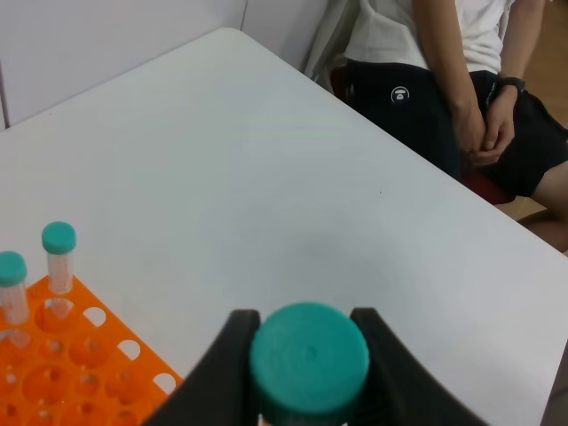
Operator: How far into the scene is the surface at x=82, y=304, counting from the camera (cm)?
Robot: approximately 37.7 cm
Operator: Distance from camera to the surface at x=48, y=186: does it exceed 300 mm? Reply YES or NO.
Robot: YES
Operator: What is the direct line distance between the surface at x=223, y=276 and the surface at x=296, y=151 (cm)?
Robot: approximately 18.6 cm
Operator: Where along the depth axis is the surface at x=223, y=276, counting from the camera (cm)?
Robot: approximately 47.0 cm
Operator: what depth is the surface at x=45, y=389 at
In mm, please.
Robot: approximately 355 mm
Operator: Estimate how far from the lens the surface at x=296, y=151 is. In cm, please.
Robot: approximately 59.1 cm
